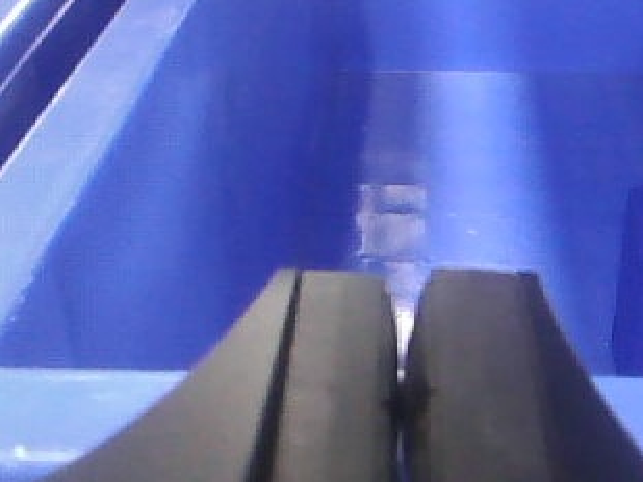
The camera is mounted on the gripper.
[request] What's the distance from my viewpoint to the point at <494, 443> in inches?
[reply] 3.5 inches
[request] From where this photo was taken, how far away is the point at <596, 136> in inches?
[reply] 20.9 inches
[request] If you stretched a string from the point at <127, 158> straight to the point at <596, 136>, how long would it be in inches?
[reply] 14.4 inches
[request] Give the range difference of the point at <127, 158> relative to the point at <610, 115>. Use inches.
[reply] -13.0 inches
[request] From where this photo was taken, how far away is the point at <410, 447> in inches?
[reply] 3.6 inches
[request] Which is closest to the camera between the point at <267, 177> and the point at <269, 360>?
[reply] the point at <269, 360>
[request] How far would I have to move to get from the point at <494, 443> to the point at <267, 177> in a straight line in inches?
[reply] 11.7 inches
